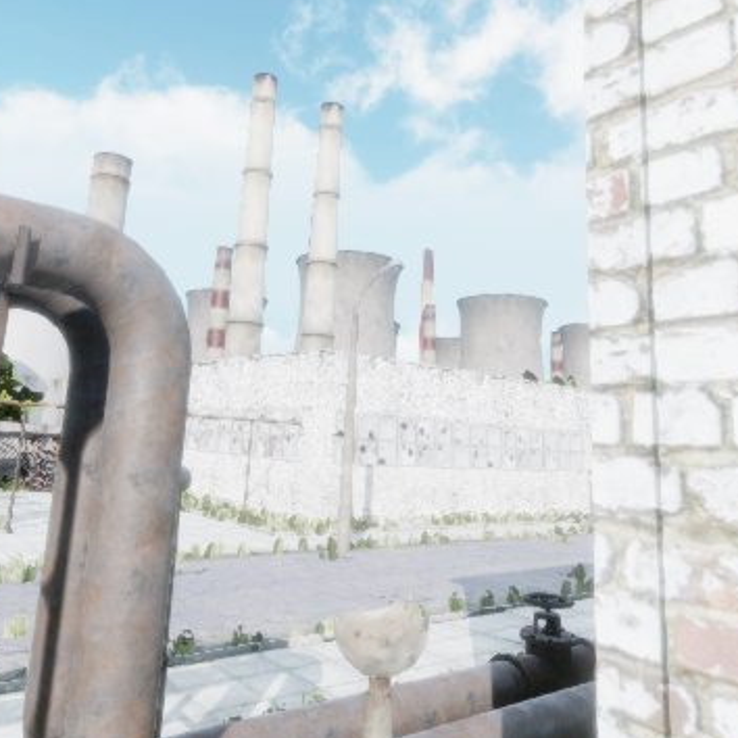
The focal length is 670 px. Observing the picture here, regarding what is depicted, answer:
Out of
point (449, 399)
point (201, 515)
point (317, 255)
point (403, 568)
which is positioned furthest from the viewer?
point (317, 255)

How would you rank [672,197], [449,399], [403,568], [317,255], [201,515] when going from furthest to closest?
[317,255], [449,399], [201,515], [403,568], [672,197]

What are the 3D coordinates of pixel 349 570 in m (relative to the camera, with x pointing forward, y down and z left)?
(21.19, 6.02, 0.69)

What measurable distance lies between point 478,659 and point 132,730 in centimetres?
998

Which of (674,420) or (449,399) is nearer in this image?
(674,420)

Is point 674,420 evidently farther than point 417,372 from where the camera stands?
No

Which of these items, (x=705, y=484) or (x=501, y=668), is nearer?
(x=705, y=484)

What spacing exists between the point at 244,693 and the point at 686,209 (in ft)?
33.8

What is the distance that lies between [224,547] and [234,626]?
7.82 m

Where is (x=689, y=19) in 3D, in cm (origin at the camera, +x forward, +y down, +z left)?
(283, -153, -138)

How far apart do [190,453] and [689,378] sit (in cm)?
3931

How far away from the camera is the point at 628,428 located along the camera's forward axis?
2.91m

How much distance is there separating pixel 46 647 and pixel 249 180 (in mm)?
49912

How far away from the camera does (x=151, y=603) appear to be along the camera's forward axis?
15.2 ft

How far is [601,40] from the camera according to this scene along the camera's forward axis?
315 centimetres

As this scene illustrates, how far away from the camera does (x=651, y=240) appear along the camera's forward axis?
289 cm

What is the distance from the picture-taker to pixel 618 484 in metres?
2.93

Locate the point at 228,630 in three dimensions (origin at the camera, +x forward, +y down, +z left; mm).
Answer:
(13983, 5192, 2897)

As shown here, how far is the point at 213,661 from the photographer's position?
39.6ft

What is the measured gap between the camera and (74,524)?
5.34 metres

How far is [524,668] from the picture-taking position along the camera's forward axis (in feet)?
28.8

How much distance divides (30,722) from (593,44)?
597 centimetres

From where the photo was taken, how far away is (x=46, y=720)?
5201 mm
